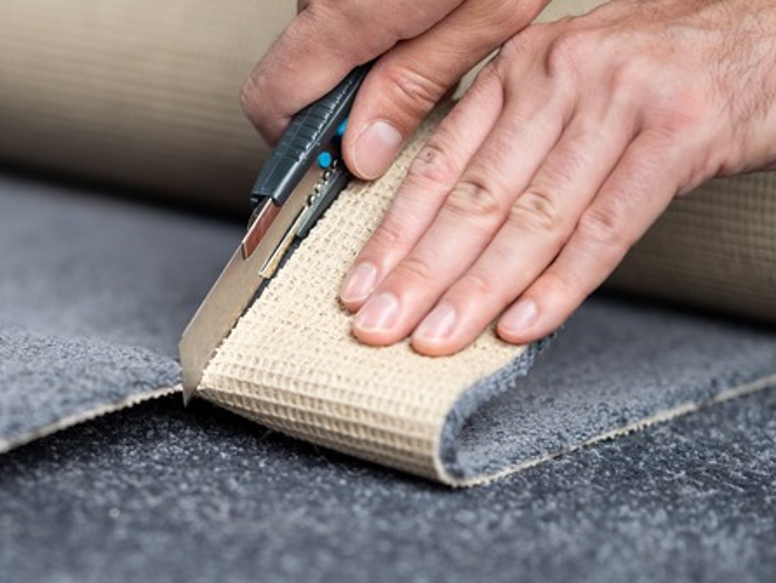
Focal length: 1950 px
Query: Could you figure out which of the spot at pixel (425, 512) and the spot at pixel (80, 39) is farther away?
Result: The spot at pixel (80, 39)
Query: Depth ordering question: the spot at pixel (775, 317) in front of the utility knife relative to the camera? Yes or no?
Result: No
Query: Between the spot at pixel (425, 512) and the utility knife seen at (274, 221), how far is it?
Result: About 123 mm
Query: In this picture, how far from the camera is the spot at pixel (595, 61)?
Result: About 637 mm
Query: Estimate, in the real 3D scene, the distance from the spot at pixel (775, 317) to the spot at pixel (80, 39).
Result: About 333 mm
